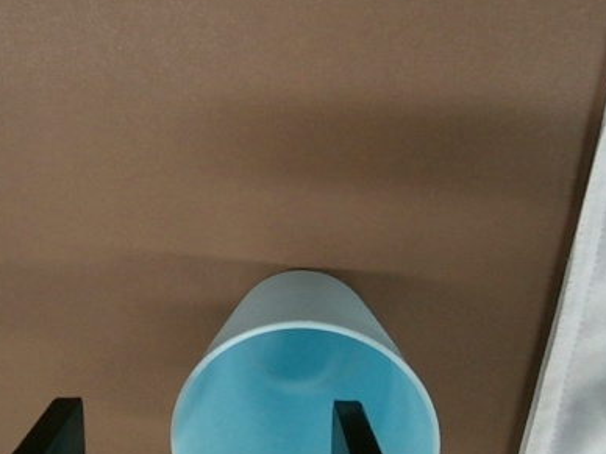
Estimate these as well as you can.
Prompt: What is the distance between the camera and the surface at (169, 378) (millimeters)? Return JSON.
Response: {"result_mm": 260}

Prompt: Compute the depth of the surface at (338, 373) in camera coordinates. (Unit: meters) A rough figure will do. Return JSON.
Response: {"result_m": 0.26}

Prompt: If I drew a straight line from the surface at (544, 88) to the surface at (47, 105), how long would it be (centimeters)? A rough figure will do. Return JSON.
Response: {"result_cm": 19}

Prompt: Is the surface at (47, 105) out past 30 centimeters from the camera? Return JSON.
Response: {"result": false}

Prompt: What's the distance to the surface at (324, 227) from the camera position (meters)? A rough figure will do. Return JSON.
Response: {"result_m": 0.25}

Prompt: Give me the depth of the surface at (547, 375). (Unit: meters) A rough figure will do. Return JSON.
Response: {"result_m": 0.26}

